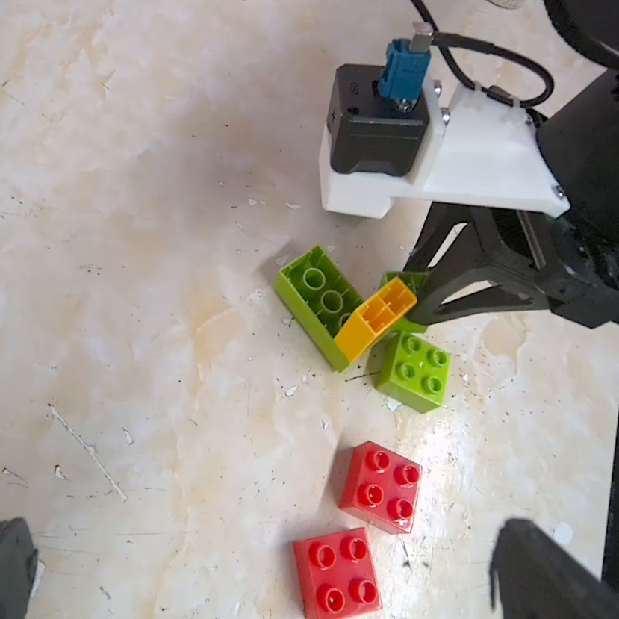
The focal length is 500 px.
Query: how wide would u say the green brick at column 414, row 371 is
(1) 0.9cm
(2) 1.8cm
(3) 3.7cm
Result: (3)
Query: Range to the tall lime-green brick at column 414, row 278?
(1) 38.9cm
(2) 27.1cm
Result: (2)
